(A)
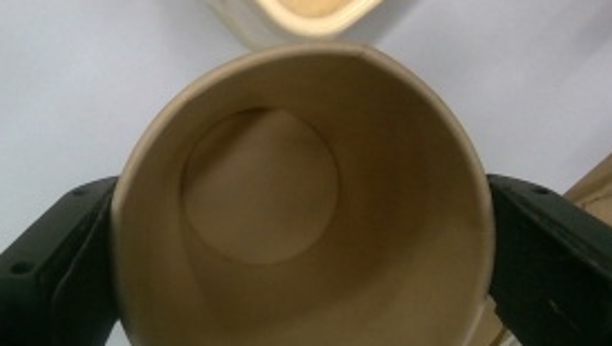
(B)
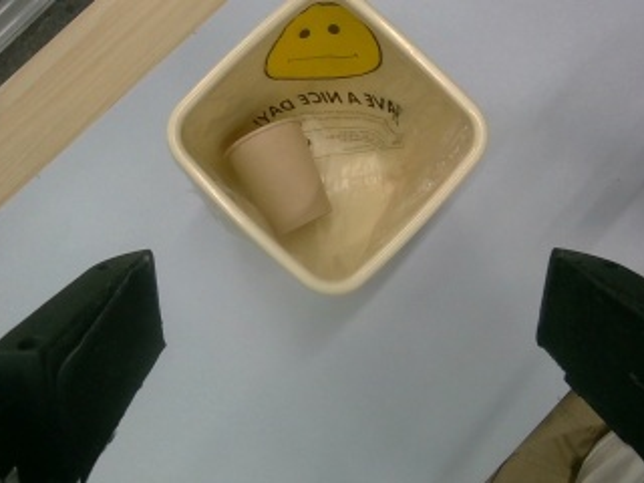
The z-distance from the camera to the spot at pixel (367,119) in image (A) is 4 inches.
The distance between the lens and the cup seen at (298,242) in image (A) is 6 inches.
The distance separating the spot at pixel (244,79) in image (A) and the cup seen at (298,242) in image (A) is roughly 3 inches.
